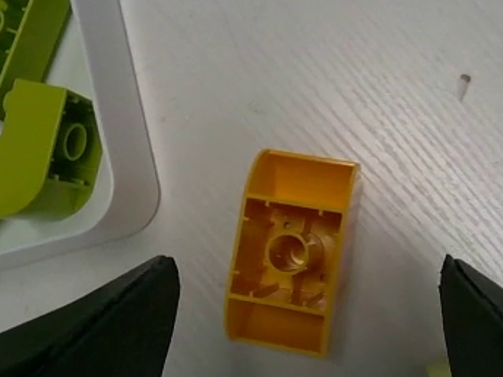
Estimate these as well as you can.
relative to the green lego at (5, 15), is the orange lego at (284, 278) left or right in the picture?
Right.
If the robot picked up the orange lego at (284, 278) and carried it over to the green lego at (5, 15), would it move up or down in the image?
Up.
